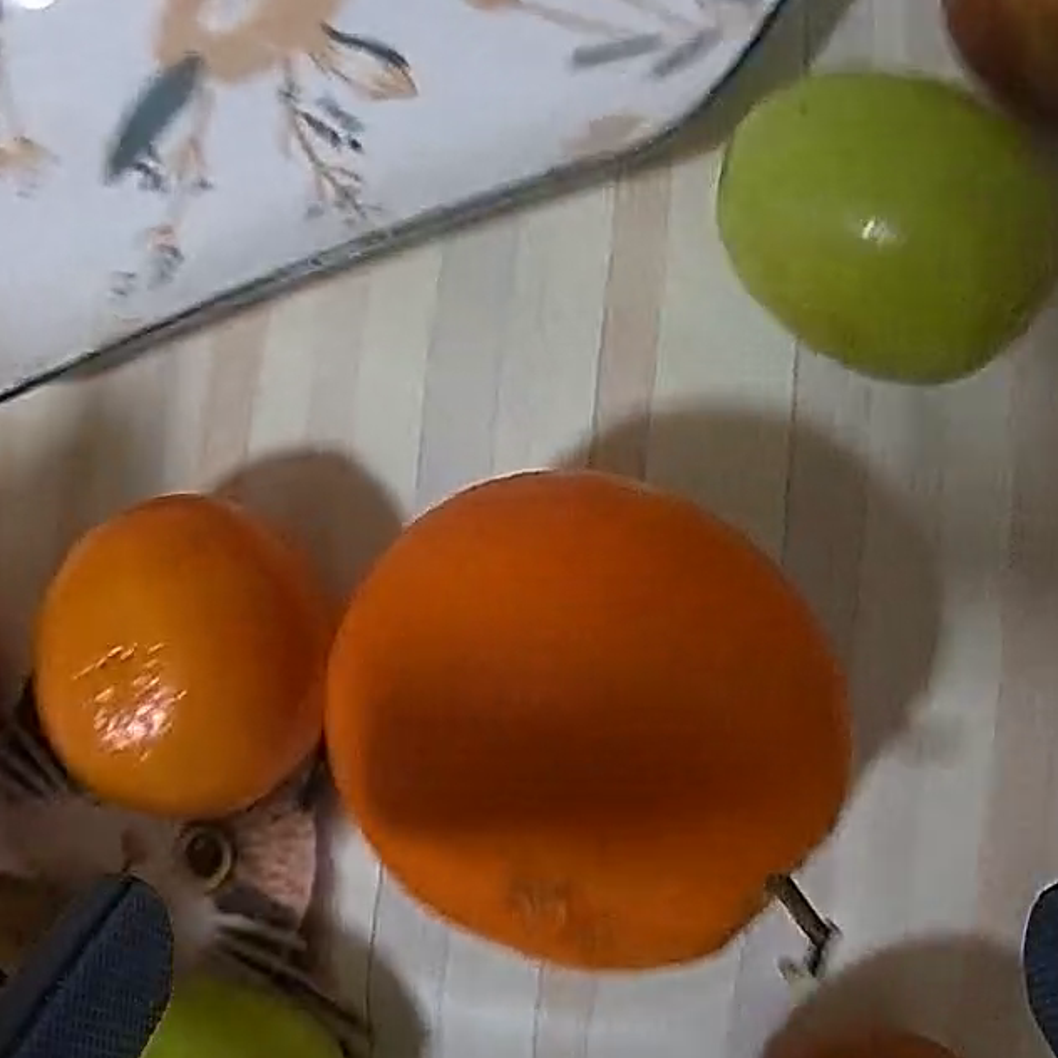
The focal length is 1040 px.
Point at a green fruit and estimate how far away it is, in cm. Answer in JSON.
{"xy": [896, 218], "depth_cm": 15.2}
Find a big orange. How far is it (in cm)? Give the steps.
Pixel: (588, 724)
Edge pixels: (394, 546), (762, 885)
Size in pixels = sqrt((762 - 394)**2 + (885 - 546)**2) = 500 px
True size ~ 7.2 cm
Depth = focal length * true size / size in pixels = 1040 * 7.2 / 500 = 15.0 cm
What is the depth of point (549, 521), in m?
0.144
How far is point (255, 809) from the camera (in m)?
0.218
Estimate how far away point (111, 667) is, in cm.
17.5
